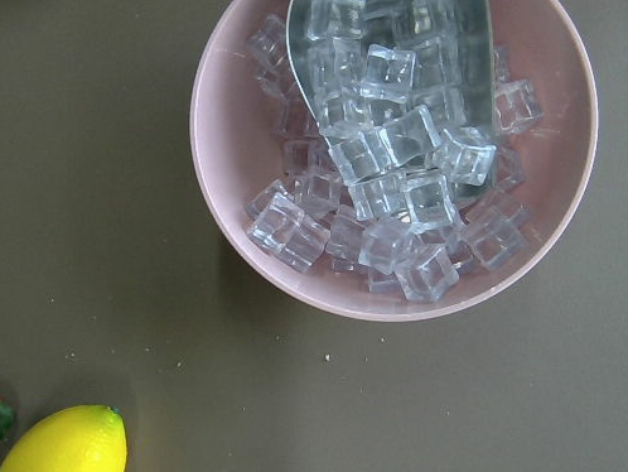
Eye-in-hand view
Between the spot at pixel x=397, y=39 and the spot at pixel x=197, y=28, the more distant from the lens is the spot at pixel x=197, y=28.
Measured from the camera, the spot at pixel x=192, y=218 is 39 cm away.
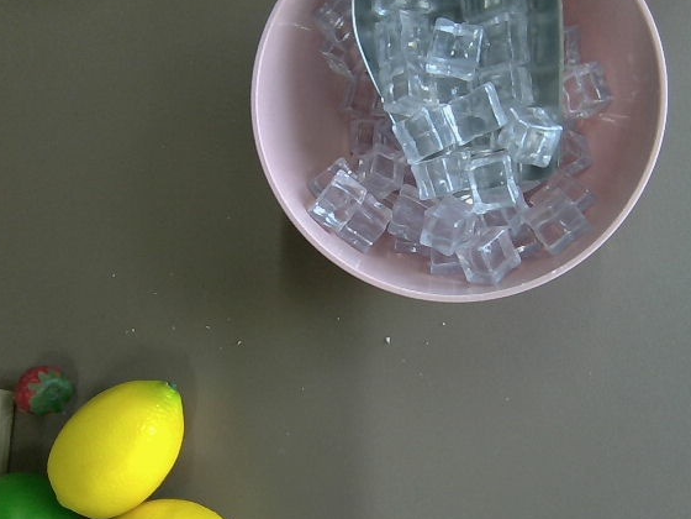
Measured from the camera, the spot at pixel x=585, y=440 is 36 cm away.
